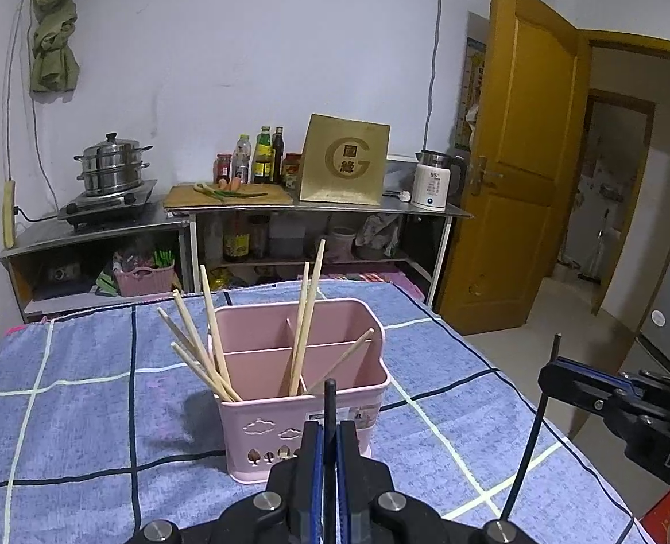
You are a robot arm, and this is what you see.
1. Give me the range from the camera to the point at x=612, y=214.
314cm
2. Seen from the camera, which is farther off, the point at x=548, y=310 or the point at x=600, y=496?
the point at x=548, y=310
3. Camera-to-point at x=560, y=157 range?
159cm
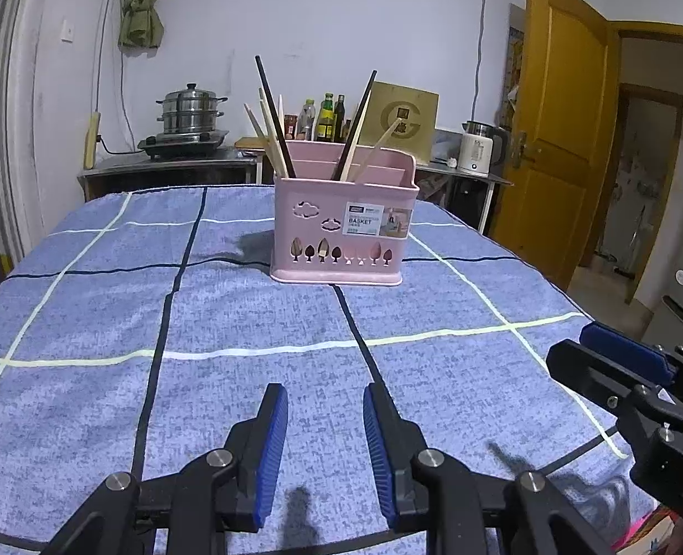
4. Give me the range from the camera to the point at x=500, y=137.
130cm
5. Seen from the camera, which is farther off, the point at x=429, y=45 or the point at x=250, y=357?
the point at x=429, y=45
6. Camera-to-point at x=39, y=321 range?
23cm
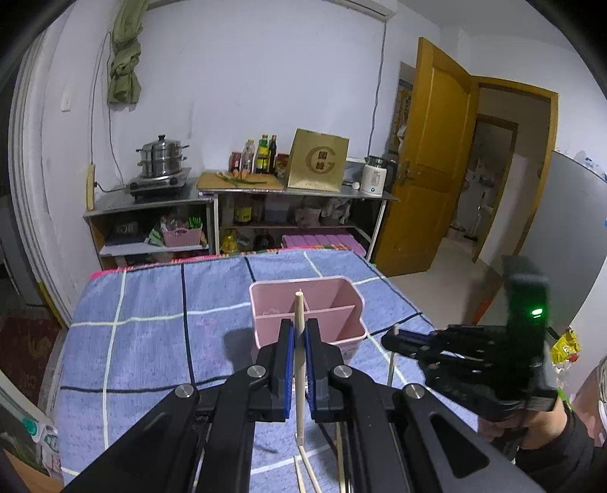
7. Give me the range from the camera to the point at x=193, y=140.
122cm
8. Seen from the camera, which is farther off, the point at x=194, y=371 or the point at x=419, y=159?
the point at x=419, y=159
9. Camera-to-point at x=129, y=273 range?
45cm
